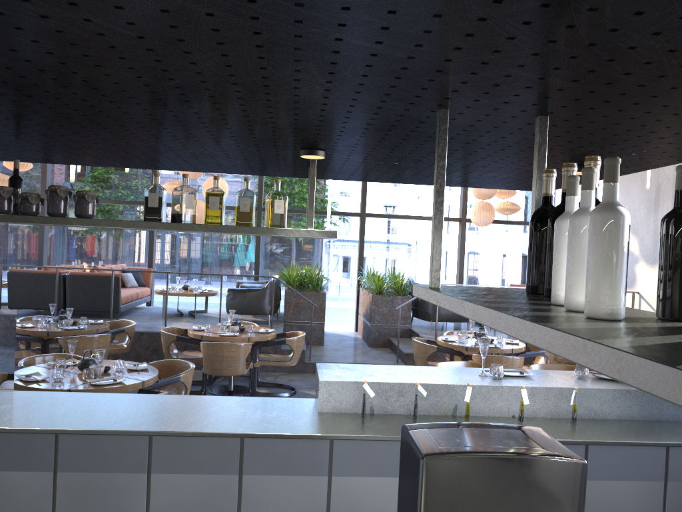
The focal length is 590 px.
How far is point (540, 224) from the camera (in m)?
1.73
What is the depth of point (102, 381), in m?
4.41
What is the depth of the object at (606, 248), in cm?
112.1
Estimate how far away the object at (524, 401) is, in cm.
333.2
